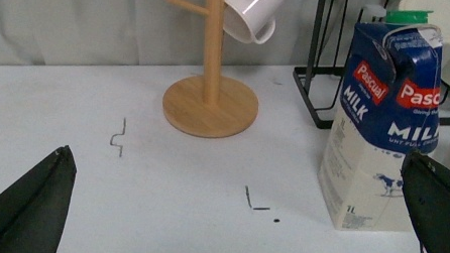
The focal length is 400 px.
Operator: How wide does the milk at (384, 122) measure in inches?
Robot: 3.5
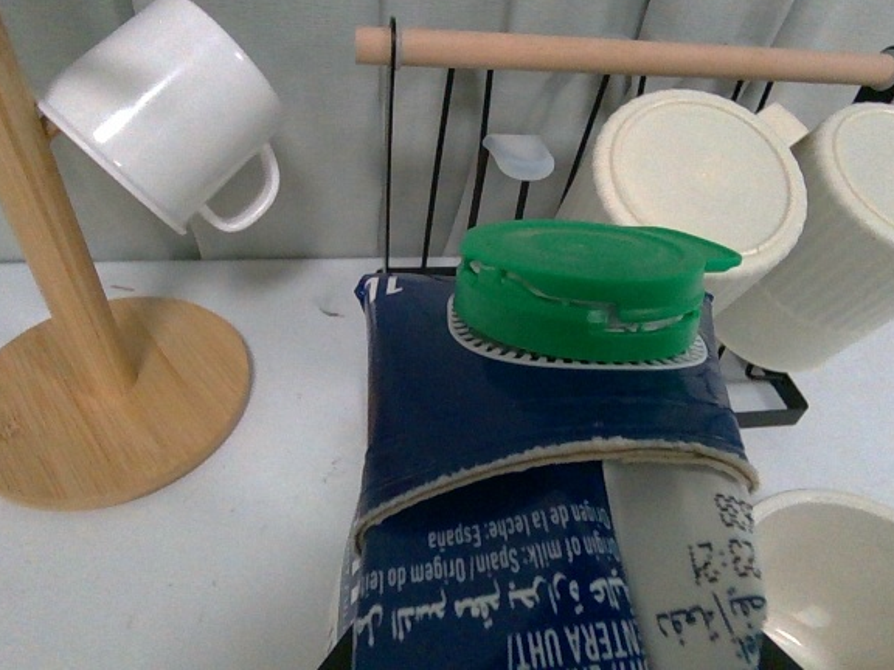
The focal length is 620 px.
Operator: How wide does the white mug at (169, 112) measure in inches?
Robot: 3.5
